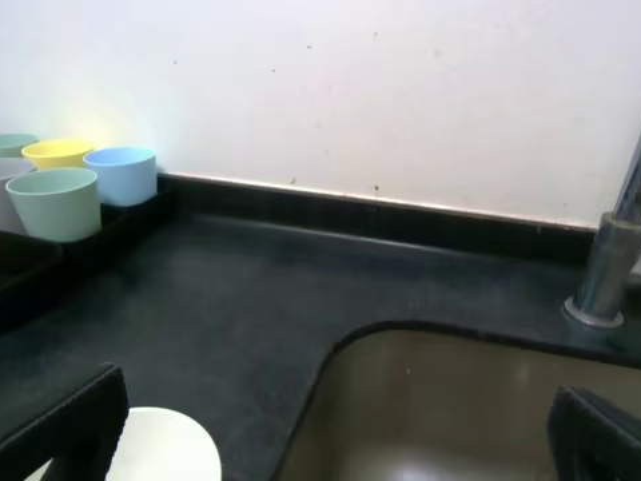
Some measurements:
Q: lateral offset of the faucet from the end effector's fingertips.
For the faucet: 23.0 cm to the right.
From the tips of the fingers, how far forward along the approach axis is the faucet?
23.4 cm forward.
